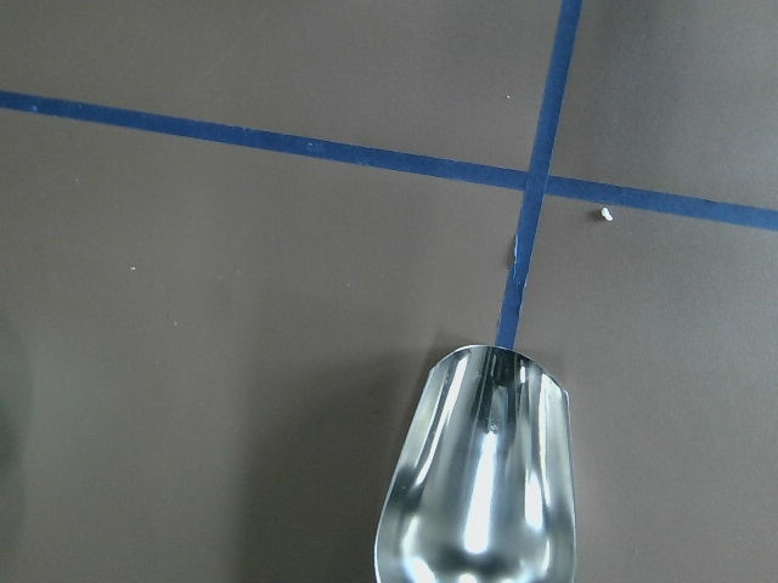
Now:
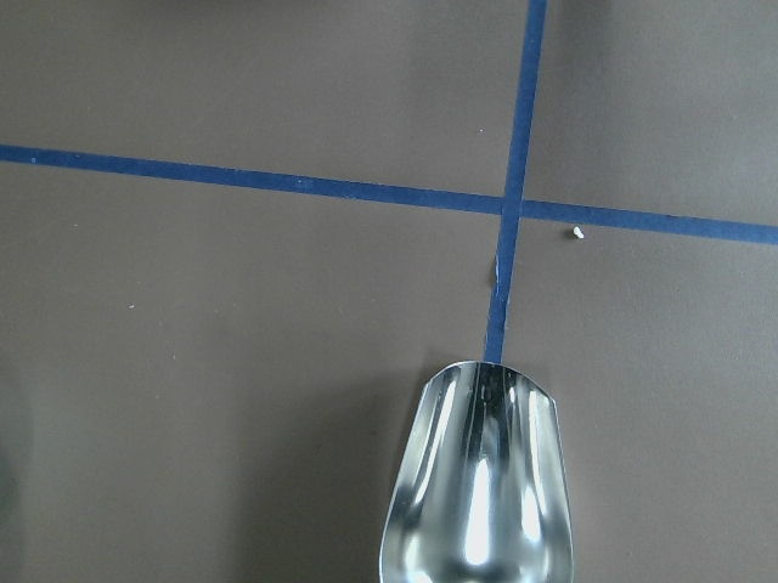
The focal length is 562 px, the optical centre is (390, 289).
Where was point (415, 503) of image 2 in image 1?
[415, 486]
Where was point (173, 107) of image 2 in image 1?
[179, 57]
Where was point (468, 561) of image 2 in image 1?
[467, 549]
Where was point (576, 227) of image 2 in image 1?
[605, 208]
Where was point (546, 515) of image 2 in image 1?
[550, 508]
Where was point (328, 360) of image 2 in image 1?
[333, 334]
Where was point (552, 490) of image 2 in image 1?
[558, 483]
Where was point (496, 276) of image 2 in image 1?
[514, 256]
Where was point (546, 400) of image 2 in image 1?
[558, 390]
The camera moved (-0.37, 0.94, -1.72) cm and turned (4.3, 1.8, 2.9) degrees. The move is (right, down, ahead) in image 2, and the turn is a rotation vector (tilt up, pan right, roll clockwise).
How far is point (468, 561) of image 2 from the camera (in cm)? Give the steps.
Match in image 1: (467, 549)
Lens distortion: small
With the camera's turn undone = (467, 549) rotated by (-4.3, -1.8, -2.9) degrees = (466, 597)
Parallax in y = 597 − 561 = 36 px
Pixels from centre = 597 − 289 = 308 px
Depth = (focal length × move down − pixels from centre × move ahead) / parallax = (562 × 0.94 − 308 × (-1.72)) / 36 = (528.28 − (-529.76)) / 36 = 1058.04 / 36 = 29.4 cm
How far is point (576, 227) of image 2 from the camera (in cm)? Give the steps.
Match in image 1: (605, 208)
Lens distortion: small
With the camera's turn undone = (605, 208) rotated by (-4.3, -1.8, -2.9) degrees = (580, 241)
Parallax in y = 241 − 227 = 14 px
Pixels from centre = 241 − 289 = -48 px
Depth = (focal length × move down − pixels from centre × move ahead) / parallax = (562 × 0.94 − (-48) × (-1.72)) / 14 = (528.28 − 82.56) / 14 = 445.72 / 14 = 31.8 cm
